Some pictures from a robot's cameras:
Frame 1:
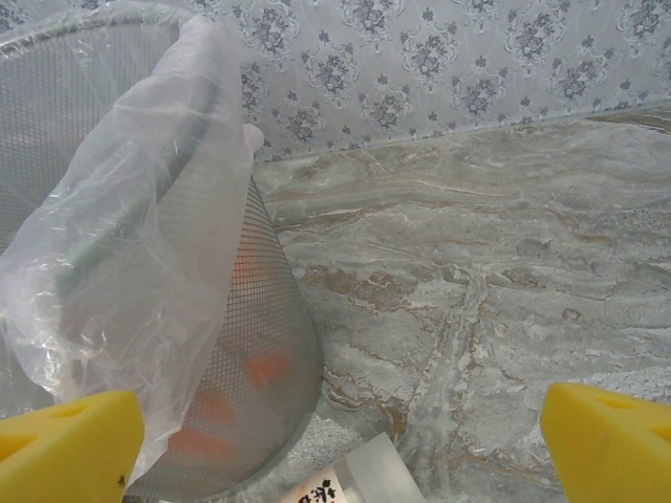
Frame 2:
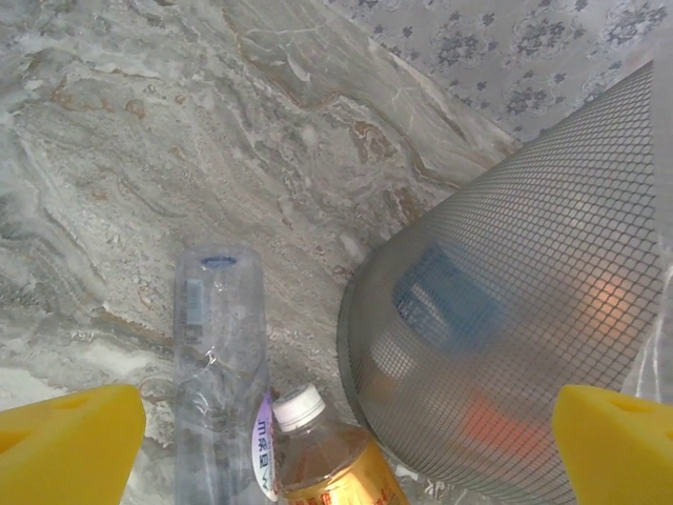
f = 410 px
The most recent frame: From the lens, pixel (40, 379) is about 23 cm away.
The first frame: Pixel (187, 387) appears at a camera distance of 15 cm.
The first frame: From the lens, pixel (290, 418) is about 32 cm away.
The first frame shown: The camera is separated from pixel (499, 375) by 34 cm.
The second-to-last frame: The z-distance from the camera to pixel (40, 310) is 10 cm.
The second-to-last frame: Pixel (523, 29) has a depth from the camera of 45 cm.
